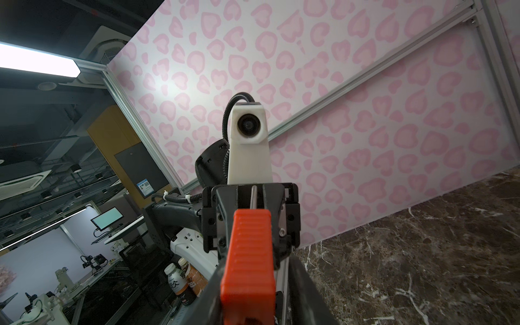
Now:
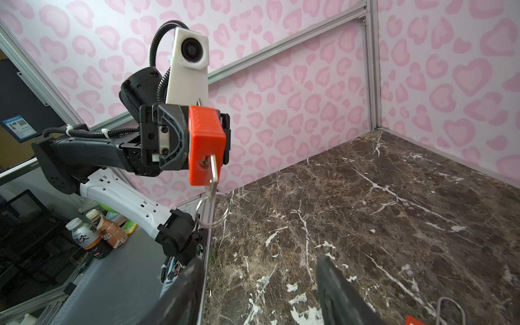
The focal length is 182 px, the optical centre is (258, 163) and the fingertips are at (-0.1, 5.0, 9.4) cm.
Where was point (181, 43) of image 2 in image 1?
[237, 122]
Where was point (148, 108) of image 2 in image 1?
[209, 190]
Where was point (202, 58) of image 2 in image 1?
[260, 131]
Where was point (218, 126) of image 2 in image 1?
[265, 258]
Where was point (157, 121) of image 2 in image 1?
[215, 206]
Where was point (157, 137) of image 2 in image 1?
[215, 224]
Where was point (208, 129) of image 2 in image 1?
[249, 272]
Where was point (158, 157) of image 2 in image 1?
[220, 243]
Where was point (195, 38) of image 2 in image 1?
[251, 112]
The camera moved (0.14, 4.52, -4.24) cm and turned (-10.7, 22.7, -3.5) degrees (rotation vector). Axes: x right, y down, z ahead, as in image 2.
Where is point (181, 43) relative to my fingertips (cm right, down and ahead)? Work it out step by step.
Match in image 1: (237, 122)
Lens distortion: small, but non-square pixels can throw off triangulation
Depth ≈ 18.3 cm
Right of the camera ≈ -7.8 cm
Down from the camera ≈ -11.3 cm
Offset = (right, down, depth) - fingertips = (-7.8, -11.3, 18.3) - (-0.1, 5.0, 9.4) = (-7.7, -16.3, 8.9) cm
Would closing now pinch that exact spot? no
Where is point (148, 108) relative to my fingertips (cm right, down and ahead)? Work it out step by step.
Match in image 1: (209, 190)
Lens distortion: small, but non-square pixels can throw off triangulation
Depth ≈ 20.2 cm
Right of the camera ≈ -12.2 cm
Down from the camera ≈ -5.7 cm
Offset = (right, down, depth) - fingertips = (-12.2, -5.7, 20.2) - (-0.1, 5.0, 9.4) = (-12.1, -10.7, 10.8) cm
Would closing now pinch that exact spot? no
